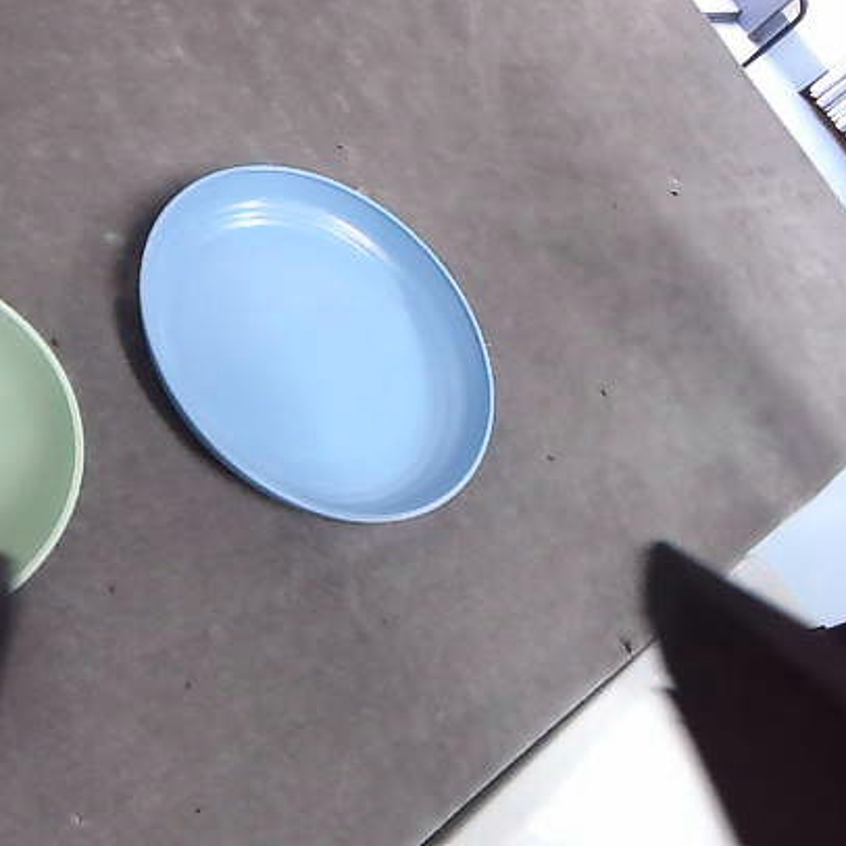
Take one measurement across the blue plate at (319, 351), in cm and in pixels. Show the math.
True size ≈ 19.7 cm
Edge pixels: (171, 201), (459, 488)
Size in the image = sqrt((459 - 171)^2 + (488 - 201)^2) = 407 px
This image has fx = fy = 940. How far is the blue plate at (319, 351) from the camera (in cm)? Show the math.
Depth = focal length * true size / size in the image = 940 * 19.7 / 407 = 45.5 cm
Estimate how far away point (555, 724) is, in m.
0.451
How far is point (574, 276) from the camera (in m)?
0.647
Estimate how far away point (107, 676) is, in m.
0.354
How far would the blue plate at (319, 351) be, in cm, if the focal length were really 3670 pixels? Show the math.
Depth = focal length * true size / size in the image = 3670 * 19.7 / 407 = 177.6 cm
